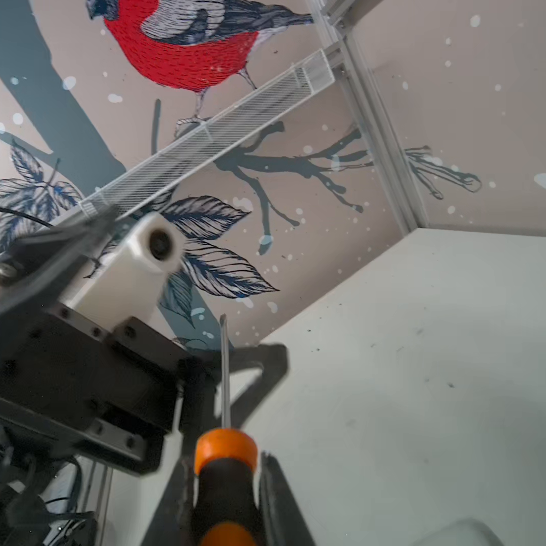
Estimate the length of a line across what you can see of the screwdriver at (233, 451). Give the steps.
True span ≈ 1.7 cm
Opposite edges: (196, 451), (257, 451)
Span in pixels = 257 − 196 = 61 px
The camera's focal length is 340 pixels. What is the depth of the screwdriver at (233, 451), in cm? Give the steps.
Distance from the camera = focal length × true span / span in pixels = 340 × 1.7 / 61 = 9.5 cm
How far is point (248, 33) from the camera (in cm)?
62.5
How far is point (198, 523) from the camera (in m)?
0.070
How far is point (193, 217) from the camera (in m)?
0.664
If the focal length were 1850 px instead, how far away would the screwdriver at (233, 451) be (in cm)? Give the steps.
Distance from the camera = focal length × true span / span in pixels = 1850 × 1.7 / 61 = 51.6 cm
